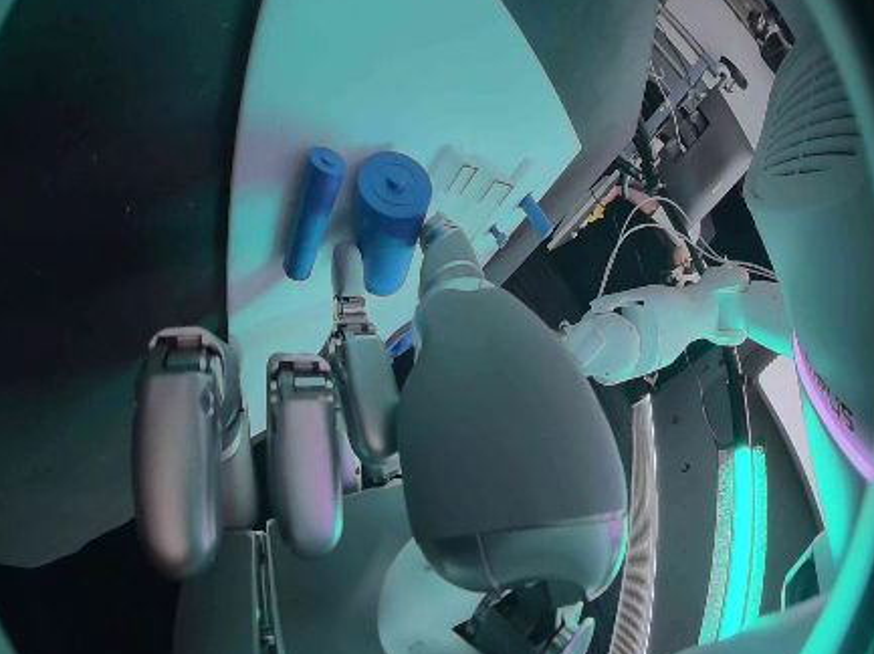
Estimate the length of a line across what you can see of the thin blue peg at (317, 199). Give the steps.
Actual span ≈ 4.8 cm
Opposite edges: (299, 278), (329, 151)
Apparent span = sqrt((329 - 299)^2 + (278 - 151)^2) = 130 px
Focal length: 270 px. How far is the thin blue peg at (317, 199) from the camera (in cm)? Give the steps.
Depth = focal length * actual span / apparent span = 270 * 4.8 / 130 = 10.0 cm
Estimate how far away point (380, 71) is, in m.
0.082
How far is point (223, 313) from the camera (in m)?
0.126
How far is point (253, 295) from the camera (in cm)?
12.8
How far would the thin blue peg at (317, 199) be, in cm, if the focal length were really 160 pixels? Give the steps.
Depth = focal length * actual span / apparent span = 160 * 4.8 / 130 = 5.9 cm
